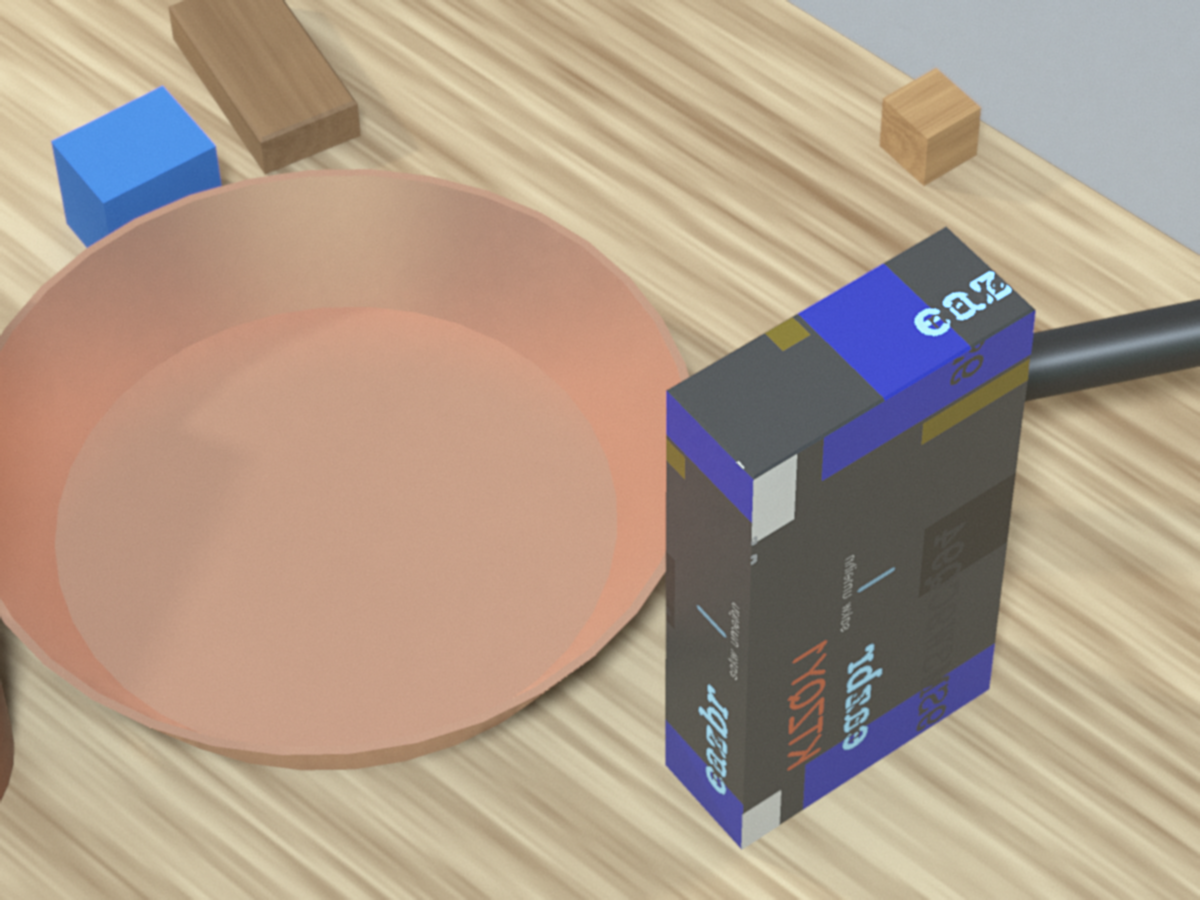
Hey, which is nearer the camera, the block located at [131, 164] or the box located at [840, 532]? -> The box
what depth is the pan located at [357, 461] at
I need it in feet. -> ~4.1 feet
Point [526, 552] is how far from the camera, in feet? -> ~4.0 feet
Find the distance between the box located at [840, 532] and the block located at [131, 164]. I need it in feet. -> ~1.1 feet
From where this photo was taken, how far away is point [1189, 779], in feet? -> ~3.9 feet
